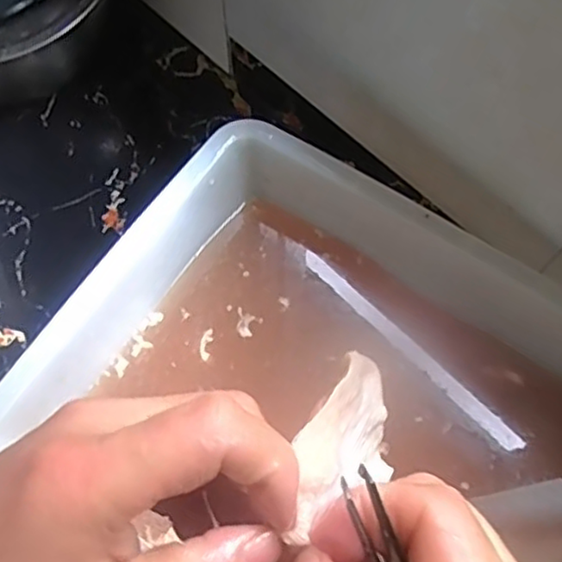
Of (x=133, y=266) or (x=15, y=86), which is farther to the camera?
(x=15, y=86)

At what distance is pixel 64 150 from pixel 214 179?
22.6cm

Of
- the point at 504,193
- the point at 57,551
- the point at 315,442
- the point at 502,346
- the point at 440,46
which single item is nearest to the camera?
the point at 57,551

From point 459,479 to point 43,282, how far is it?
0.445 metres

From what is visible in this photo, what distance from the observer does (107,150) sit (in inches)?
28.46

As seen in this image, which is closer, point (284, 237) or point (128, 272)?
point (128, 272)

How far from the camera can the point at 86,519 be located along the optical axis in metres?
0.168

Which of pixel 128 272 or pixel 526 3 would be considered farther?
pixel 128 272

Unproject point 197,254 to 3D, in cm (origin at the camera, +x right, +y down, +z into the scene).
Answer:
(-7.9, -2.5, 62.9)

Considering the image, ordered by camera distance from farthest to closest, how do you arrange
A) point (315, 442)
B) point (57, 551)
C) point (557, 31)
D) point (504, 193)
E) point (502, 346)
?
point (502, 346) → point (504, 193) → point (557, 31) → point (315, 442) → point (57, 551)

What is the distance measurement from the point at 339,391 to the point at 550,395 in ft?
1.413

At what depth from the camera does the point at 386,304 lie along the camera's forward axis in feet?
2.085

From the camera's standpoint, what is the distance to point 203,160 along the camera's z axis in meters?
0.573

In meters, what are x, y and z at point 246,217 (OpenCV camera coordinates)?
(-0.033, -0.062, 0.644)

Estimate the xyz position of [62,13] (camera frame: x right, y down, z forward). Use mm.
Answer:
(-202, -248, 612)

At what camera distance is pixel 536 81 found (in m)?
0.433

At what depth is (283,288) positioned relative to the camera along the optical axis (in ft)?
2.056

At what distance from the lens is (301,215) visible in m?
0.645

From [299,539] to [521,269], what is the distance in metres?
0.453

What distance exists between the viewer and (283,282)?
0.628m

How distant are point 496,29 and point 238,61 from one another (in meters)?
0.362

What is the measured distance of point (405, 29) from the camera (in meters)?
0.494

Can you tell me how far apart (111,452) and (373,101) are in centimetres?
48.1
